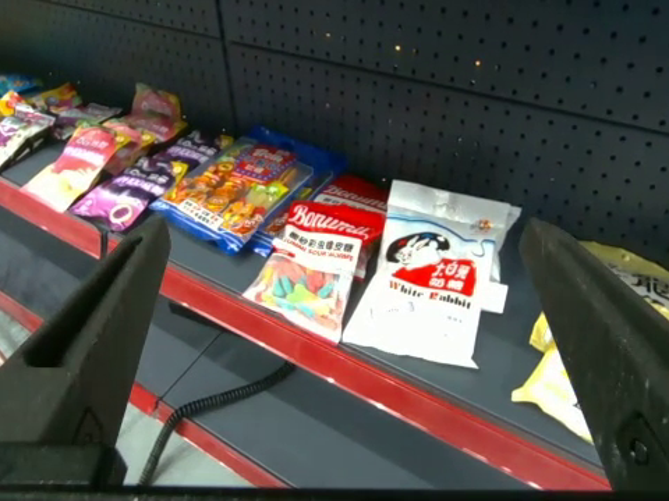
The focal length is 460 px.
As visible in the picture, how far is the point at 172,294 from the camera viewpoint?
56.5cm

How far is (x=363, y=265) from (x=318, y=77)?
0.28m

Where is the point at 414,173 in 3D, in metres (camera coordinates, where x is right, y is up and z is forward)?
(0.112, 0.109, 0.656)

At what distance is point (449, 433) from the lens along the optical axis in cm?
45.0

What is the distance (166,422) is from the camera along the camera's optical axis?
0.83 metres

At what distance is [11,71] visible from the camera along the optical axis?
1.01 meters

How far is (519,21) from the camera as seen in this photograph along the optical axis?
18.91 inches

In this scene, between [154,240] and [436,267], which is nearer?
[154,240]

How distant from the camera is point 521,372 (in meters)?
0.46

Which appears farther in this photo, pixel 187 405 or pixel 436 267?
pixel 187 405

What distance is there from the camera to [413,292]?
1.577ft

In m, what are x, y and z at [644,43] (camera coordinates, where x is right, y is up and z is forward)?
(0.289, 0.194, 0.445)

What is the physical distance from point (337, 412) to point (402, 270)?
17.58 inches

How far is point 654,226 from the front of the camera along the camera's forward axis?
549 millimetres

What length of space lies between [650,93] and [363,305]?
0.35 metres

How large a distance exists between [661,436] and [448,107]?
544 mm

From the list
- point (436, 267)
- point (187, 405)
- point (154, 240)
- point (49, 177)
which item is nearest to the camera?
point (154, 240)

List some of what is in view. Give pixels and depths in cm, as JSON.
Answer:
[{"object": "shelf", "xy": [282, 331], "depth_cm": 49.7}, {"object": "red candy bag", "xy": [312, 253], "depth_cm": 52.6}, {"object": "white candy bag", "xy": [435, 272], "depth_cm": 49.4}]
